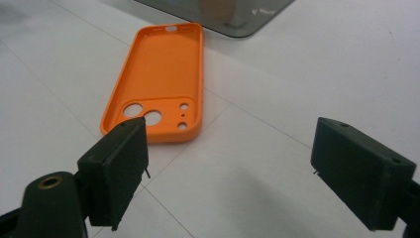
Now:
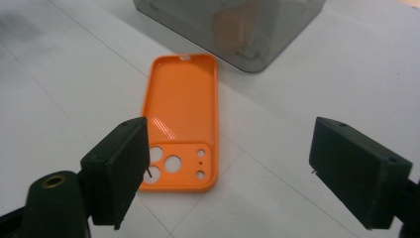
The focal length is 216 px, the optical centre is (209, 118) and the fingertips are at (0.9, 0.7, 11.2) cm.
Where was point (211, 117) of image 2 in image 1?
[196, 75]
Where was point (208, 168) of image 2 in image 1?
[191, 118]
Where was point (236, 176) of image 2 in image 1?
[223, 126]
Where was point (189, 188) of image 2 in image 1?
[169, 137]
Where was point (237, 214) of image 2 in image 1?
[224, 164]
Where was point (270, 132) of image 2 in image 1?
[260, 86]
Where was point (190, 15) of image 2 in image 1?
out of view
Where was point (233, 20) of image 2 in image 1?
out of view
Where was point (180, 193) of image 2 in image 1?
[160, 145]
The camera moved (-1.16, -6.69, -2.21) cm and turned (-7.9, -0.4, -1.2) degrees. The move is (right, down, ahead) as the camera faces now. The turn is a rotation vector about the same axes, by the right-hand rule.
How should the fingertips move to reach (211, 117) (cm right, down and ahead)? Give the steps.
Same point in image 1: (196, 75)
Lens distortion: small
Corrected for the turn = (196, 75) rotated by (7.9, 0.4, 1.2) degrees = (198, 43)
Shift in y = 43 − 117 = -74 px
Pixels from centre = 43 − 118 = -75 px
Depth = (focal length × move down − pixels from centre × move ahead) / shift = (216 × (-6.69) − (-75) × (-2.21)) / (-74) = (-1445.04 − 165.75) / (-74) = -1610.79 / (-74) = 21.8 cm
Right of the camera = (x − centre x) × depth / focal length = (211 − 209) × 21.8 / 216 = 0.2 cm
Down from the camera = (y − centre y) × depth / focal length = (117 − 118) × 21.8 / 216 = -0.1 cm
Offset = (right, down, depth) − fingertips = (0.2, -0.1, 21.8) − (0.9, 0.7, 11.2) = (-0.7, -0.8, 10.6) cm
Between the fingers? no
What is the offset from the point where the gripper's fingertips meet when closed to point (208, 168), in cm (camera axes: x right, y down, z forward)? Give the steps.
Same point in image 1: (191, 118)
Lens distortion: small
Corrected for the turn = (191, 118) rotated by (7.9, 0.4, 1.2) degrees = (193, 88)
Shift in y = 88 − 168 = -80 px
Pixels from centre = 88 − 118 = -30 px
Depth = (focal length × move down − pixels from centre × move ahead) / shift = (216 × (-6.69) − (-30) × (-2.21)) / (-80) = (-1445.04 − 66.3) / (-80) = -1511.34 / (-80) = 18.9 cm
Right of the camera = (x − centre x) × depth / focal length = (208 − 209) × 18.9 / 216 = -0.1 cm
Down from the camera = (y − centre y) × depth / focal length = (168 − 118) × 18.9 / 216 = 4.4 cm
Offset = (right, down, depth) − fingertips = (-0.1, 4.4, 18.9) − (0.9, 0.7, 11.2) = (-1.0, 3.7, 7.7) cm
Between the fingers? no
